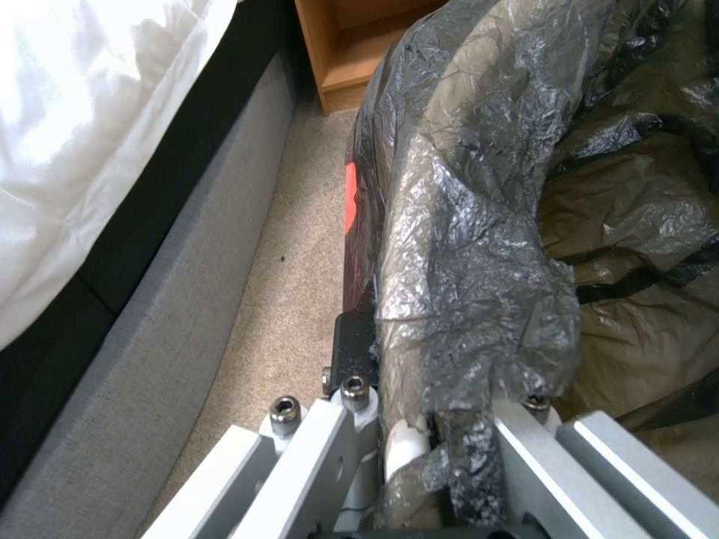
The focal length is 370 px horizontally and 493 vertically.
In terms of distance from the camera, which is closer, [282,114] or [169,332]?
[169,332]

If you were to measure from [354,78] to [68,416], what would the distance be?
755 mm

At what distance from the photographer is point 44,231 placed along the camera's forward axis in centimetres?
36.3

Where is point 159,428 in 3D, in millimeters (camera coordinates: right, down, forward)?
(-278, 162, 509)

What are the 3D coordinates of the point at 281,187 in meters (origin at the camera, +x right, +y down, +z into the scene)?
(-0.175, -0.150, 0.837)

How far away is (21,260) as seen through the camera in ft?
1.125

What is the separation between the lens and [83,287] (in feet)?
1.392

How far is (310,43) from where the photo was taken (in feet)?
2.720

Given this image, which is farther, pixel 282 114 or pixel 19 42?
pixel 282 114

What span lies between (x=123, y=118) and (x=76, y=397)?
252mm

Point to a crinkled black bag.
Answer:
(480,224)

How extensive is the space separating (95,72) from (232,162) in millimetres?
250

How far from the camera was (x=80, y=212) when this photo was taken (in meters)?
0.401

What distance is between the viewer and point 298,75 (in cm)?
88.5

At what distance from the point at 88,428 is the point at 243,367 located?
225 mm

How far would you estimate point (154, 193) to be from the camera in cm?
49.8

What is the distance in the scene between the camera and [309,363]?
1.884 feet
